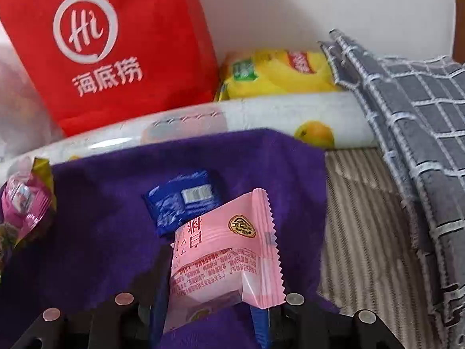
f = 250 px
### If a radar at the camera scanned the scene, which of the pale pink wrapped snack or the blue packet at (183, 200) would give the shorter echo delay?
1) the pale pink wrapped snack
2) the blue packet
1

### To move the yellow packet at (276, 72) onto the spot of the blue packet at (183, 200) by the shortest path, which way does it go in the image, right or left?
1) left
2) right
1

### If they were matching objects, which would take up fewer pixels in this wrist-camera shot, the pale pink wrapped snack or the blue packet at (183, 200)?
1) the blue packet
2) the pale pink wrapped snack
1

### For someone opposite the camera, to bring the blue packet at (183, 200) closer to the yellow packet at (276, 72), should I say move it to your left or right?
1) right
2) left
2

